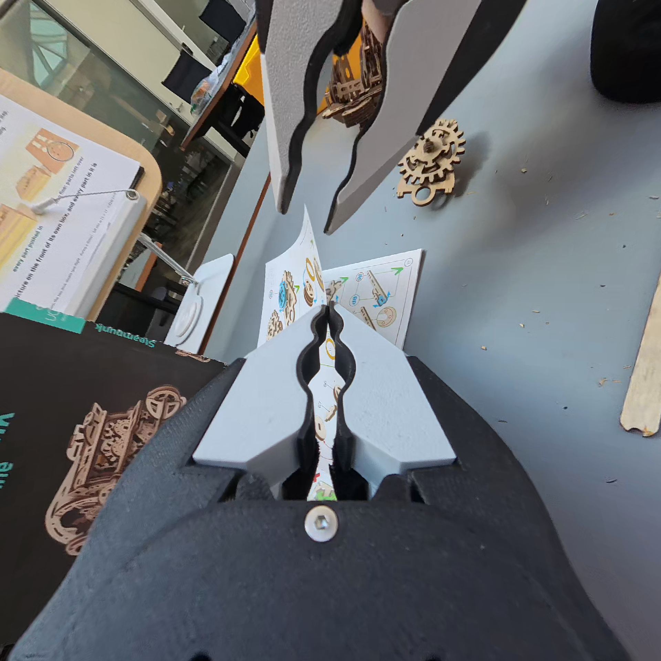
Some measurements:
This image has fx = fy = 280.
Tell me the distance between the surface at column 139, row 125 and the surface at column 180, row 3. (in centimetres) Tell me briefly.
Close to 203.9 cm.
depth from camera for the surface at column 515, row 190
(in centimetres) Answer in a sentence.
The depth is 15.8 cm.
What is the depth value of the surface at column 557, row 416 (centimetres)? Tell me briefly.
Estimated at 11.0 cm.
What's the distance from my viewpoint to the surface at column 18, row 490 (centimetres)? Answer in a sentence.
It's roughly 17.1 cm from the lens.
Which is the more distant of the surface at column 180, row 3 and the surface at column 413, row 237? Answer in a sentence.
I'd go with the surface at column 180, row 3.
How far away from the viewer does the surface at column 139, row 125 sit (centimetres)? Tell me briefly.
Roughly 358.6 cm.
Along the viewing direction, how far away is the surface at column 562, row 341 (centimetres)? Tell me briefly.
11.8 cm from the camera.
